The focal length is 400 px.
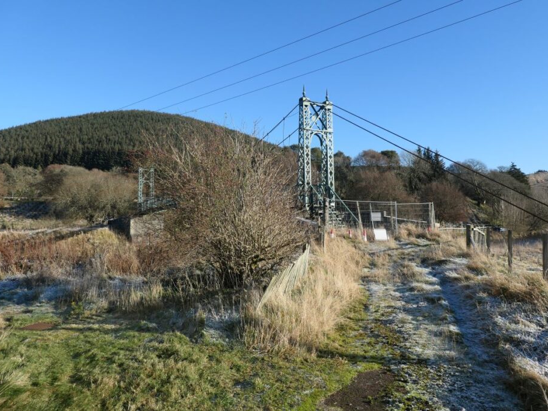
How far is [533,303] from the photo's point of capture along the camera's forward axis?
5706 mm

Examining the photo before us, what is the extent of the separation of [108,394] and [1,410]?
0.74 meters

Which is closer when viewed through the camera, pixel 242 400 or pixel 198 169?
pixel 242 400

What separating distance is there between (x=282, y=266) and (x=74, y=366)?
3.97 m

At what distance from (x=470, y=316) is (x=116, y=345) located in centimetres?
489

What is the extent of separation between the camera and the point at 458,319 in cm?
585

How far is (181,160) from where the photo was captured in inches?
288

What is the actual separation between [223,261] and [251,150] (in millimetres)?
2025

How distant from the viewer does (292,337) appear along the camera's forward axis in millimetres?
4794

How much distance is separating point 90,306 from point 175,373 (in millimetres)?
3259

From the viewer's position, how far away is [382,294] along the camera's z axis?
7.54 meters

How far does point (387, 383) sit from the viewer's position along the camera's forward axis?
13.1 feet

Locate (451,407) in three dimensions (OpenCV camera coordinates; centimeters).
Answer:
(155, 176, 347)

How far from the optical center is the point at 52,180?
35655 mm

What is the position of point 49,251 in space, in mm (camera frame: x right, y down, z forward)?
(-6086, 1256, 11002)

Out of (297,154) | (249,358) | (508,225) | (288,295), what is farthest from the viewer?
(508,225)

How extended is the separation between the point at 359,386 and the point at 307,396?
0.62 metres

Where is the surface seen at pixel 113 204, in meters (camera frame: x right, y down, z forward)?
(-12.09, -0.05, 30.44)

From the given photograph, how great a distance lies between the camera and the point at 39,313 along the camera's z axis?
20.3ft

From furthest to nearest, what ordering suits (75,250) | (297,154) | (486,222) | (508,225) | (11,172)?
(11,172) → (486,222) → (508,225) → (297,154) → (75,250)

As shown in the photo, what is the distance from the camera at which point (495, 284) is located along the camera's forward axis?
21.6 ft

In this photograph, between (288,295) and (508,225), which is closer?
(288,295)

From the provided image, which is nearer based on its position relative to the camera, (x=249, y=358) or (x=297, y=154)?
(x=249, y=358)
